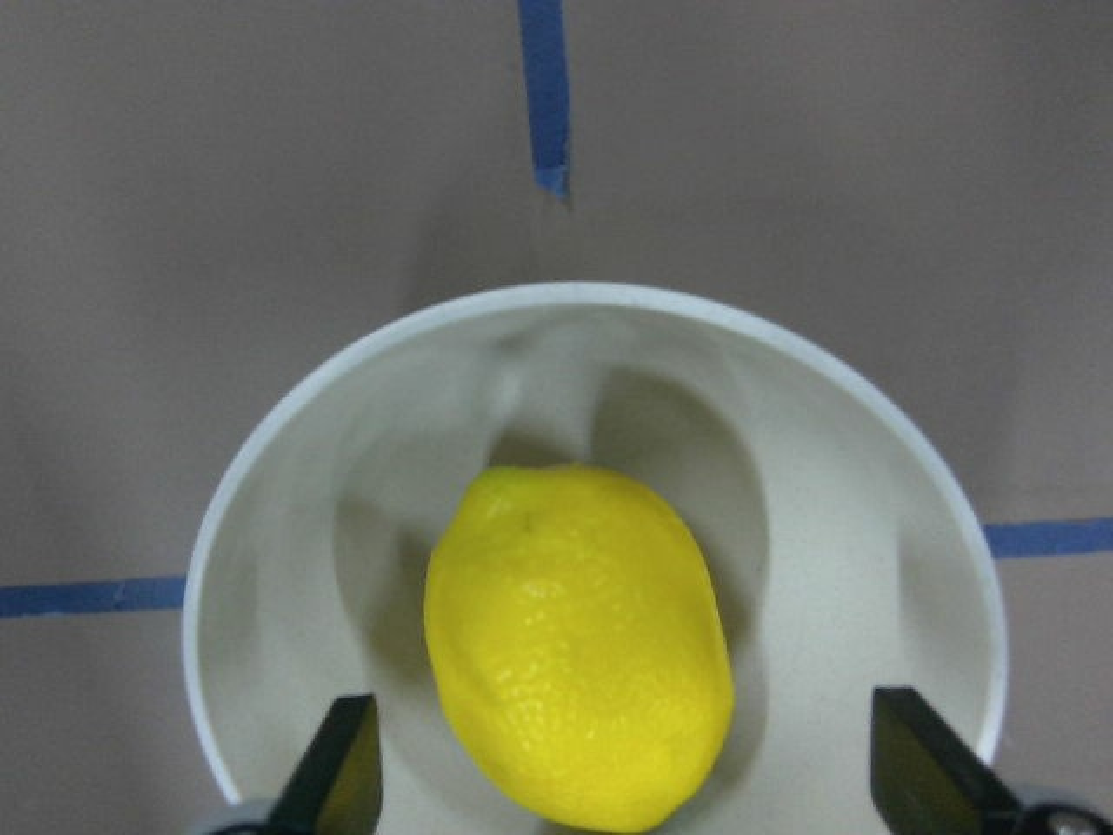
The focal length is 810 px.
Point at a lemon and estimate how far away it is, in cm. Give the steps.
Location: (578, 647)
Edges: (434, 674), (719, 621)
Size in the image = √((719 − 434)² + (674 − 621)²) = 290 px
Physical size ≈ 6.3 cm
Depth = focal length × physical size / size in the image = 810 × 6.3 / 290 = 17.6 cm
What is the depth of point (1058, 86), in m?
0.18
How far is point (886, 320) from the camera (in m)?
0.20
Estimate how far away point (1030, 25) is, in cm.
17.5
